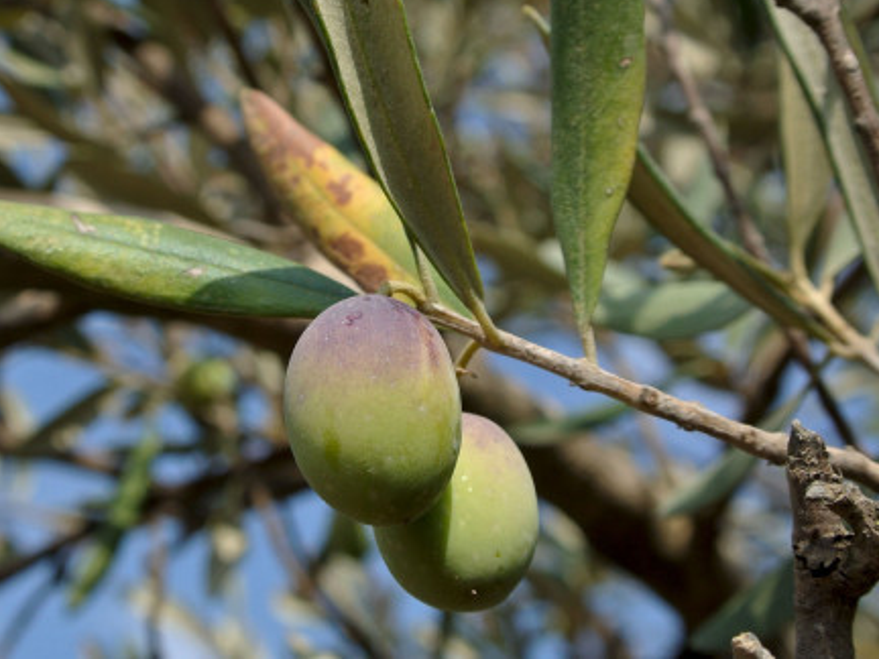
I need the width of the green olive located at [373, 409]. ~0.017 meters.
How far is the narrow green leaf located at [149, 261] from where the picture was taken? ~0.205 meters.
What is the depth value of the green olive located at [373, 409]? ~0.183 meters.
